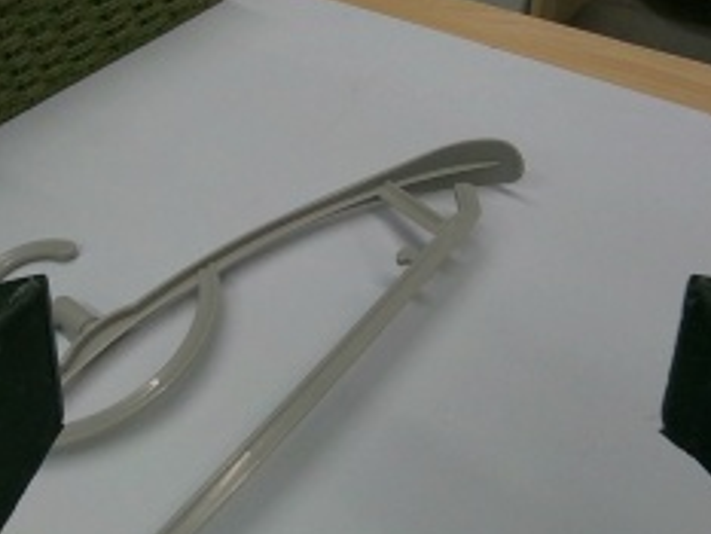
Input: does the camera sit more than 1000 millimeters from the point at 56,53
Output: Nope
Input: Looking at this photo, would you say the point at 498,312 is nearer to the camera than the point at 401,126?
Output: Yep
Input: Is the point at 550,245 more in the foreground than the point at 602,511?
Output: Nope
